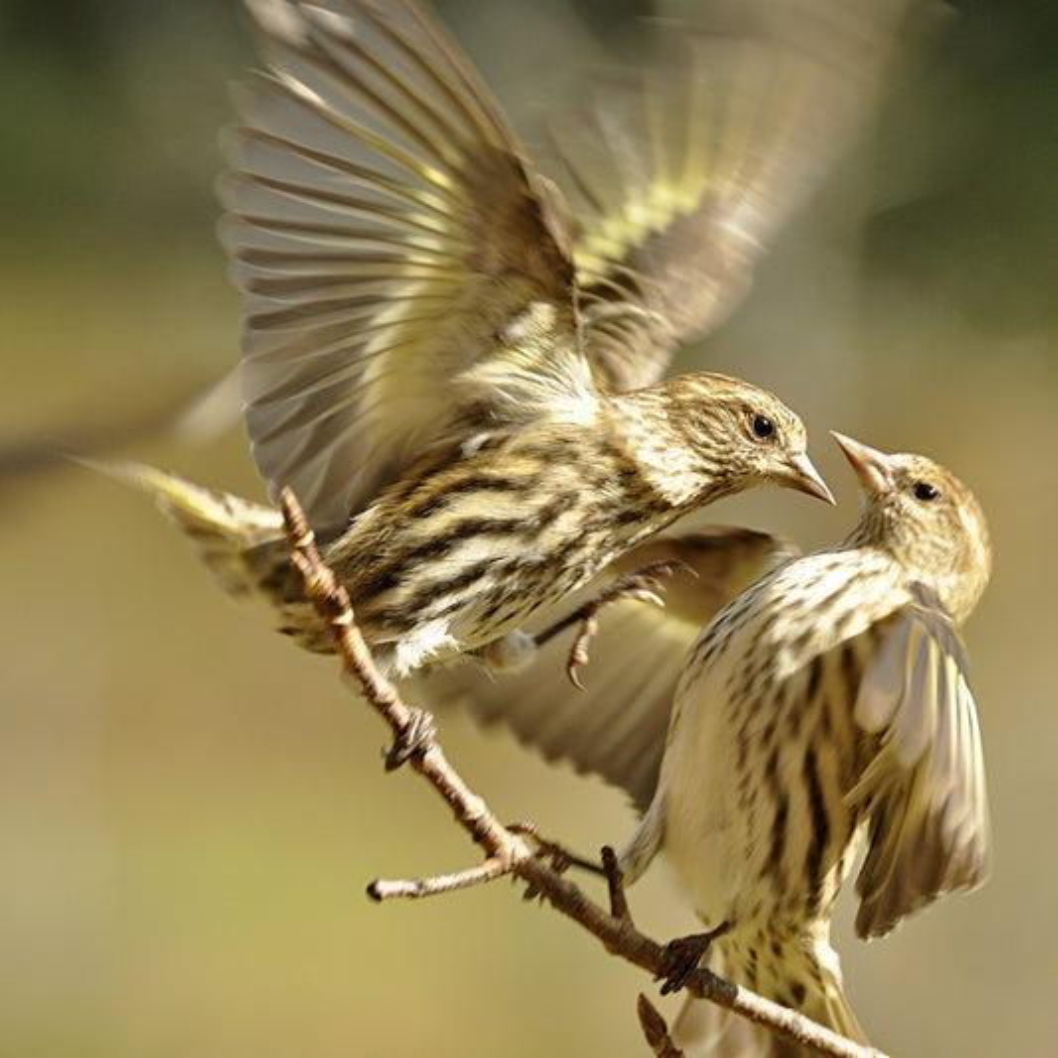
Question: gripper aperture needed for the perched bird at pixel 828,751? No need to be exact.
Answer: 0.04 metres

